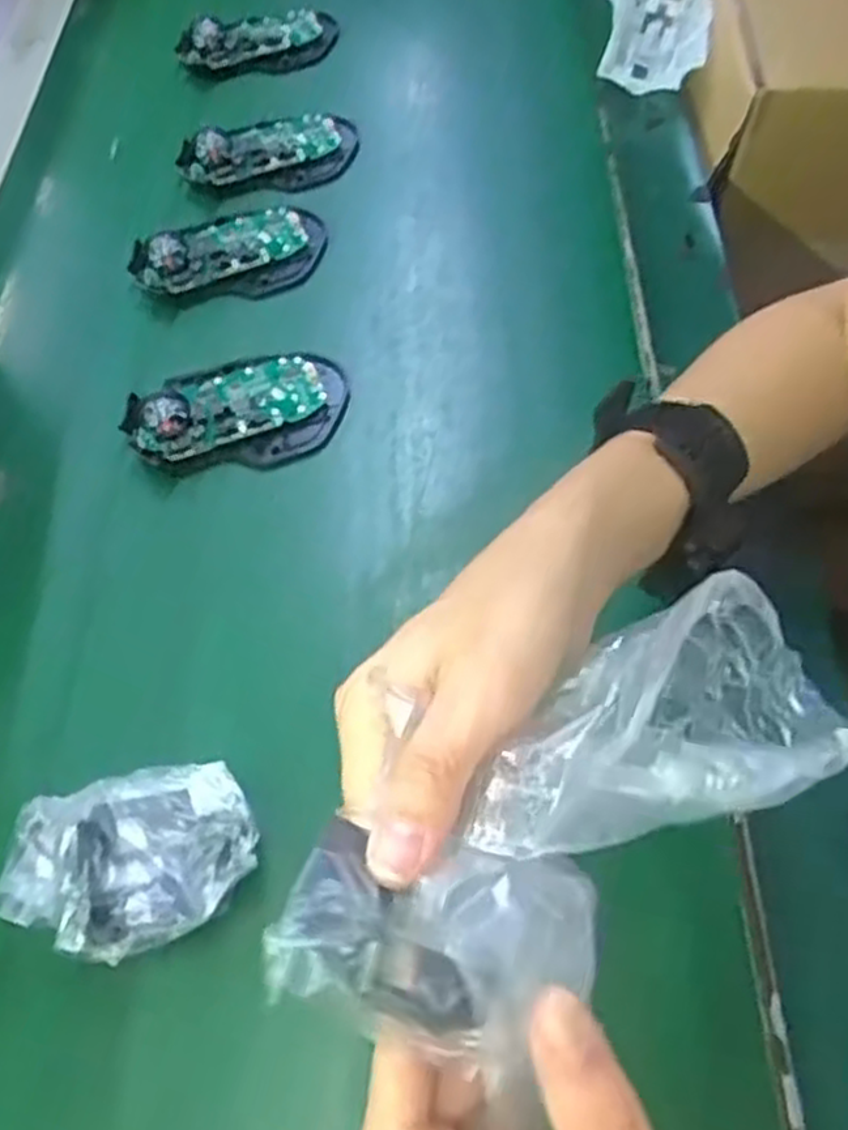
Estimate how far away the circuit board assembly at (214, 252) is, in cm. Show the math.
Edges: (127, 271), (326, 231)
True size ≈ 11.9 cm
Apparent size = √((326 − 127)² + (271 − 231)²) = 203 px
Focal length ≈ 950 px
Distance = focal length × true size ÷ apparent size = 950 × 11.9 ÷ 203 = 55.7 cm
